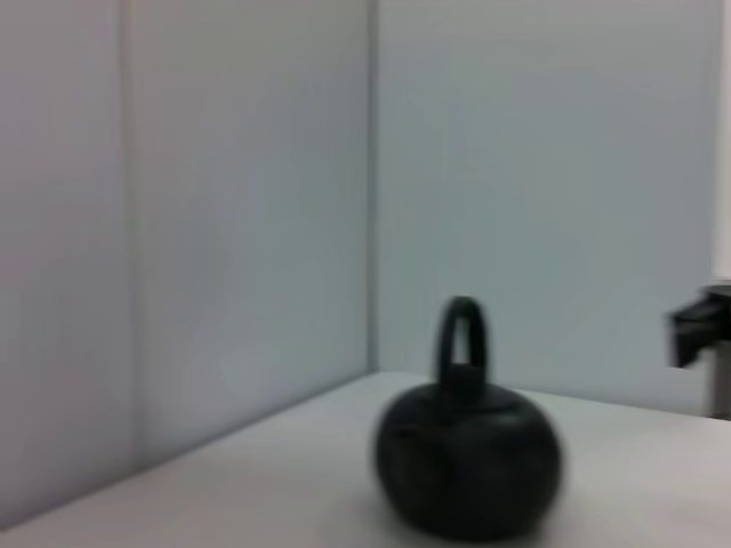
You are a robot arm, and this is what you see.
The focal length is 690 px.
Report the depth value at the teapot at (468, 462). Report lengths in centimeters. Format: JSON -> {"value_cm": 44.4}
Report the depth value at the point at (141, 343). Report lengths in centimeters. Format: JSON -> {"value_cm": 58.2}
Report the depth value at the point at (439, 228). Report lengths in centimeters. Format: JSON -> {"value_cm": 87.3}
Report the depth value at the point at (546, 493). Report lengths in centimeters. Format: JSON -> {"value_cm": 46.0}
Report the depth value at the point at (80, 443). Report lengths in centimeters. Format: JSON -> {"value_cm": 53.7}
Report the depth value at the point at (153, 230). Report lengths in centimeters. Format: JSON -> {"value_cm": 58.3}
